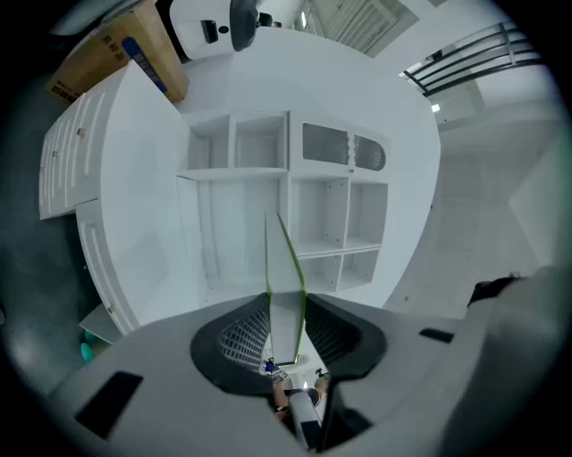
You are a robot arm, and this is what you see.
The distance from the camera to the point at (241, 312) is 7.4 cm.
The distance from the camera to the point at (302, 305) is 10.7 cm.
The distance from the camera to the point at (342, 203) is 71.3 cm.
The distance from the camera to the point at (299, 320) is 10.9 cm.
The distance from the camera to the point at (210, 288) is 79.4 cm.
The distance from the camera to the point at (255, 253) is 87.7 cm.
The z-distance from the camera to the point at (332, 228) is 82.6 cm.
